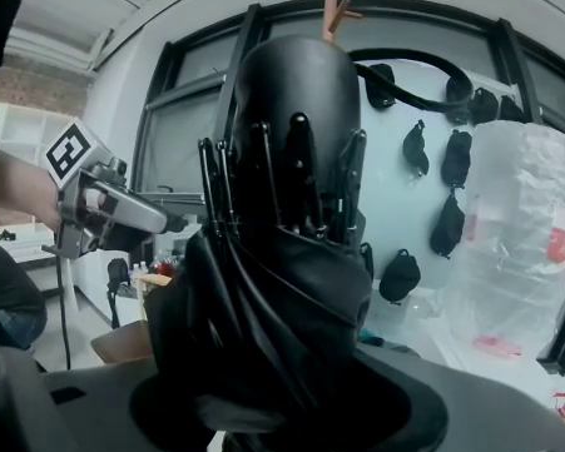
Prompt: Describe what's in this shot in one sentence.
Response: A folded black umbrella with its handle up fills the middle of the view, with a gripper device on the left, black bags hanging on a pale wall and a clear plastic-wrapped bundle on the right.

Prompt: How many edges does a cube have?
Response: 12

Prompt: In this picture, how far from the camera is the spot at (391,120)?
Response: Around 31.5 inches

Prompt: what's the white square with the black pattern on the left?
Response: A fiducial marker tag

Prompt: Depth ordering question: the spot at (462,220) in front of the folded black umbrella at pixel (295,178) relative to the camera? Return a boolean.
Response: False

Prompt: Depth to the spot at (455,157), please.
Response: Around 25.7 inches

